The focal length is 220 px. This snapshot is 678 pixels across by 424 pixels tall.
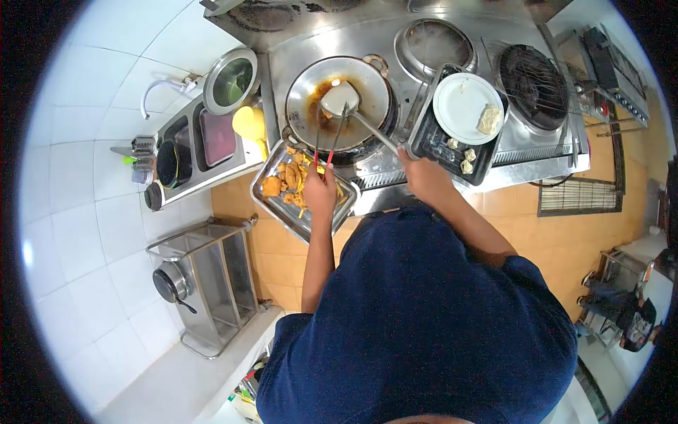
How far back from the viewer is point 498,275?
29.5 centimetres

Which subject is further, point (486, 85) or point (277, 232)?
point (277, 232)

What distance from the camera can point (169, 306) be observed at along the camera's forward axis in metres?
1.09

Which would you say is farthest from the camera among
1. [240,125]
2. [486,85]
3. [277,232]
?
[277,232]

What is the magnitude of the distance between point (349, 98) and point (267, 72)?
1.254 ft

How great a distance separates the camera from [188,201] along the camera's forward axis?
56.26 inches

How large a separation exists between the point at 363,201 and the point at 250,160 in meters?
0.91

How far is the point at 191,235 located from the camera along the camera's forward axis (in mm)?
1358

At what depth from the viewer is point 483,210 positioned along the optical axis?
4.575 feet

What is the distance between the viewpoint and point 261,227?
1626mm

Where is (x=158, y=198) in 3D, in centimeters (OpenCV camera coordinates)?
(-122.9, -8.2, 96.4)

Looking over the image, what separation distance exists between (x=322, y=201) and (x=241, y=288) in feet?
4.87

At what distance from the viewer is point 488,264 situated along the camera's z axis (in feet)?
1.04

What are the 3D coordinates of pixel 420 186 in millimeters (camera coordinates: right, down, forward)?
(136, -49, 412)

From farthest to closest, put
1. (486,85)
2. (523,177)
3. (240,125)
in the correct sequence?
(240,125), (523,177), (486,85)

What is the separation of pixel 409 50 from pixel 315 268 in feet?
2.49

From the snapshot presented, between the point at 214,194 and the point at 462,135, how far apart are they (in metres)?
1.83

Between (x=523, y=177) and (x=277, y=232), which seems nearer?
(x=523, y=177)

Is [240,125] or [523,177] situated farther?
[240,125]

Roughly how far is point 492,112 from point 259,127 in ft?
2.60

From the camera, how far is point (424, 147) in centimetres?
59.4

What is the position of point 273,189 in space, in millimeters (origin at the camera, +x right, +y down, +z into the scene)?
(-280, -78, 738)

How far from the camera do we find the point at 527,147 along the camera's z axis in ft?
2.01
